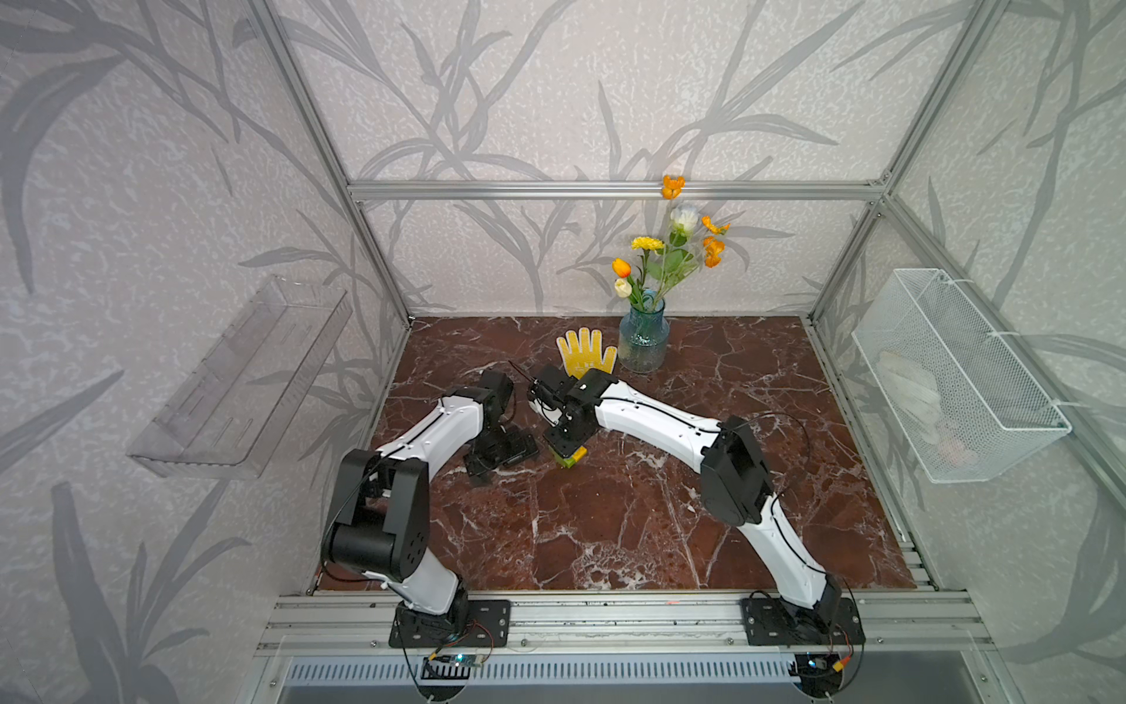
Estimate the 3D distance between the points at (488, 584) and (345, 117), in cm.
94.3
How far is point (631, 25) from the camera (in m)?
0.753
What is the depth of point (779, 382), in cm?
109.4
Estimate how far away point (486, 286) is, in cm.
120.4
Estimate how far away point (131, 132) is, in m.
0.535
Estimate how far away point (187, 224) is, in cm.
60.9
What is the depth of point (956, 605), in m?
0.782
